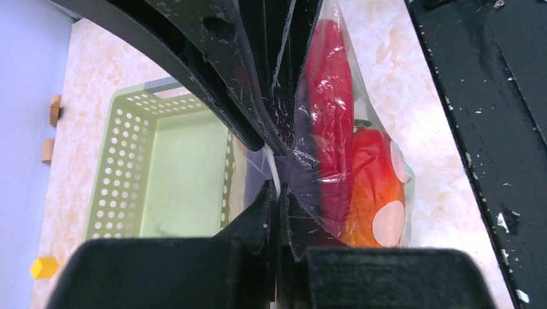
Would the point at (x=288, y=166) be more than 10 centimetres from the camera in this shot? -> yep
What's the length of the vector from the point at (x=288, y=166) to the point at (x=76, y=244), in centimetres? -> I get 50.9 centimetres.
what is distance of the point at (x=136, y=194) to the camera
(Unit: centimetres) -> Around 42.4 centimetres.
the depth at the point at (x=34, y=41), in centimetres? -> It's 63.2 centimetres away.
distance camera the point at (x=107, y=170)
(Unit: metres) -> It's about 0.386 metres away.
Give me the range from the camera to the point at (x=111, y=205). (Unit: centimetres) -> 38.8 centimetres.
